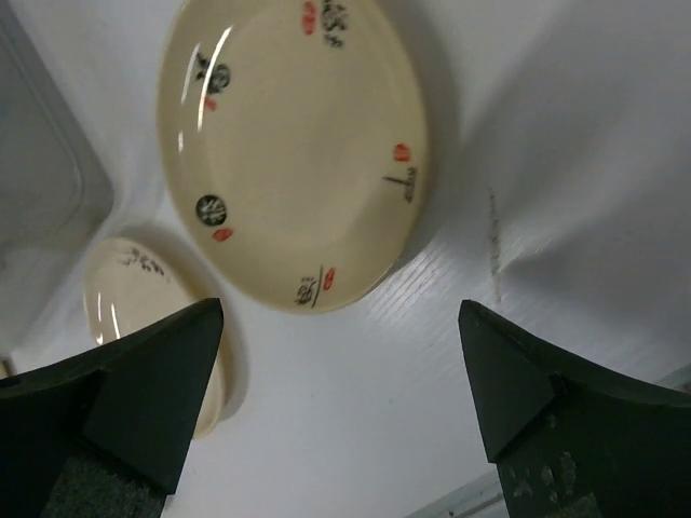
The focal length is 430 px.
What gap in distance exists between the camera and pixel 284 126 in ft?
0.64

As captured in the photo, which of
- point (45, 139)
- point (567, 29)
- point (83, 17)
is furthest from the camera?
point (45, 139)

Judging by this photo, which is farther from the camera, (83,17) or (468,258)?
(83,17)

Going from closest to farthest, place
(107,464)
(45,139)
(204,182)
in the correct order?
(107,464), (204,182), (45,139)

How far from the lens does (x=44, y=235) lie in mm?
331

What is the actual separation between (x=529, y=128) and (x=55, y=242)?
344 mm

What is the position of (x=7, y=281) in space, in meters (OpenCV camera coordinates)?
(-0.365, 0.026, 0.439)

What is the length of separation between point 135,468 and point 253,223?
14.6cm

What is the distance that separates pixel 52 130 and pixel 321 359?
0.860 ft

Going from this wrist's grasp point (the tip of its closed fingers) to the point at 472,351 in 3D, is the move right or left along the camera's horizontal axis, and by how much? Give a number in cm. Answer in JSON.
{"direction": "right", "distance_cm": 4.3}

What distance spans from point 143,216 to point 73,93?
3.76 inches

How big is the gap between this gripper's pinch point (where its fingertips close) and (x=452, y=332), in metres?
0.06

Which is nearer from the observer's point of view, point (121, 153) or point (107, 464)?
point (107, 464)

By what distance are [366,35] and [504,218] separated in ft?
0.29

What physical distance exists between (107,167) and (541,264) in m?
0.28

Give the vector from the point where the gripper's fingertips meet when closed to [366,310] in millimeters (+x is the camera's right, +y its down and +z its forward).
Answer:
(11, 7, 53)

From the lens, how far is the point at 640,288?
140mm

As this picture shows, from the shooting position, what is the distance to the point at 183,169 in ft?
0.75

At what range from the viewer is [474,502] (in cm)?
20.3

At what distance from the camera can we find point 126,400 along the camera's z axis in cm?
8.9

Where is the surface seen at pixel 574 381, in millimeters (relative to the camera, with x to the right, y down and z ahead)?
(41, 23, 78)

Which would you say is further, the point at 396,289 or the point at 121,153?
the point at 121,153

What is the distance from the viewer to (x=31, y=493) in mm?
67

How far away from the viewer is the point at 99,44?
250mm

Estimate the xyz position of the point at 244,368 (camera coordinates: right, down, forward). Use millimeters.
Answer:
(-70, 71, 266)

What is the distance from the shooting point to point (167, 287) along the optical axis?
28.4 cm

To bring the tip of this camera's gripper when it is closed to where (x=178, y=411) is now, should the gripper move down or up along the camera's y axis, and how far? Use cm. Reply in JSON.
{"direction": "down", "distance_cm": 2.3}
